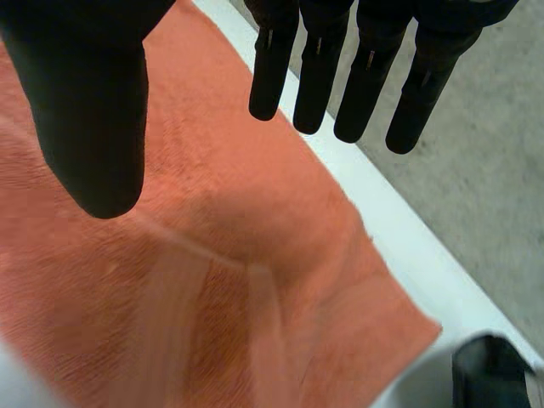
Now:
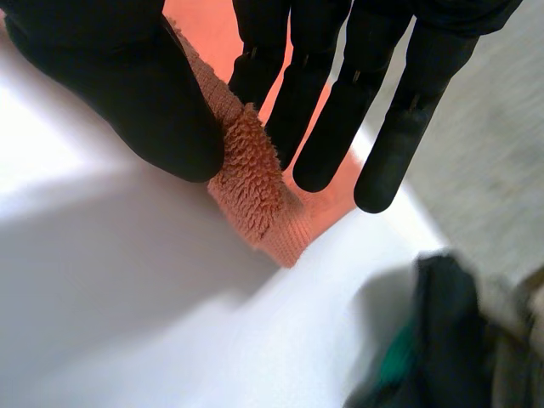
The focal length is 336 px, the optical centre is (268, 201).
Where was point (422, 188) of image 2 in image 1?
[458, 248]
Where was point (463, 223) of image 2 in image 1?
[513, 281]
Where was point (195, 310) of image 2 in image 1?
out of view
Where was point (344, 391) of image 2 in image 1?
out of view
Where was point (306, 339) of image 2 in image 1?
out of view
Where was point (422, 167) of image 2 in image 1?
[457, 223]
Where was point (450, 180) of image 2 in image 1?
[490, 236]
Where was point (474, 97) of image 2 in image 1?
[505, 148]
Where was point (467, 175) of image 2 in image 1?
[509, 230]
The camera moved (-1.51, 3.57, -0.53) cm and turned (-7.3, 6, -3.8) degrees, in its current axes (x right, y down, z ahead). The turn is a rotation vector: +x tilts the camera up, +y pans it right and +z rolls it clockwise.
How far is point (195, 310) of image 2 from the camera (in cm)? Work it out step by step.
Match in image 1: out of view, so can't triangulate
Depth by eye ≈ 16.2 cm
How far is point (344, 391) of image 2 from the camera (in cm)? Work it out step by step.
Match in image 1: out of view, so can't triangulate
Depth by eye ≈ 19.5 cm
